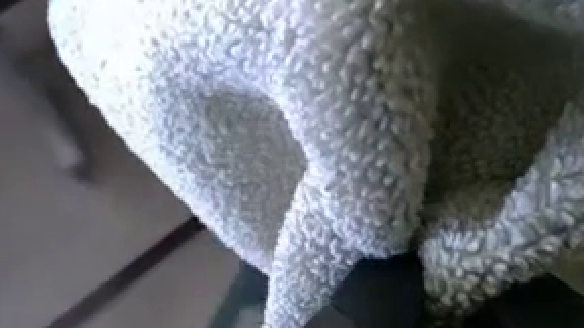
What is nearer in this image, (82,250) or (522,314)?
(522,314)

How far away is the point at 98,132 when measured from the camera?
2355 mm

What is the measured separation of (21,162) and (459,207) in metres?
2.509

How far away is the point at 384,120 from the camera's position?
8.4 cm

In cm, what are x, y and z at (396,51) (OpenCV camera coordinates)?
(1.3, -1.4, 8.1)

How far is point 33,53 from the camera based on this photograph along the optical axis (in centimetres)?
287.2

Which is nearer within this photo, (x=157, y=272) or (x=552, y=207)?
(x=552, y=207)

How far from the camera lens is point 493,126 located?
0.092m

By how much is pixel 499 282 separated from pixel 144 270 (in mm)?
1811

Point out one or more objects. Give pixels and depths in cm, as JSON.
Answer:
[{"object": "green towel", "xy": [491, 27], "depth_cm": 8.3}]

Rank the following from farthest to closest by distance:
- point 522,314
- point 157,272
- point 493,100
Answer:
1. point 157,272
2. point 493,100
3. point 522,314

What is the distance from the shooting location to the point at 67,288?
6.223ft

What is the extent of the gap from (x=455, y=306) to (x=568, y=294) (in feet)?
0.050

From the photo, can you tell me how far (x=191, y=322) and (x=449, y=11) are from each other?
161.7 cm

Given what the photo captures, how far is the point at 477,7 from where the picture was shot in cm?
7.9

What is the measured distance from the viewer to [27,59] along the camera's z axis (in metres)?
2.853

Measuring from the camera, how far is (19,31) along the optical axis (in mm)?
3072

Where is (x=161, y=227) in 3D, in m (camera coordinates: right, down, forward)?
(-0.359, 0.177, 1.913)
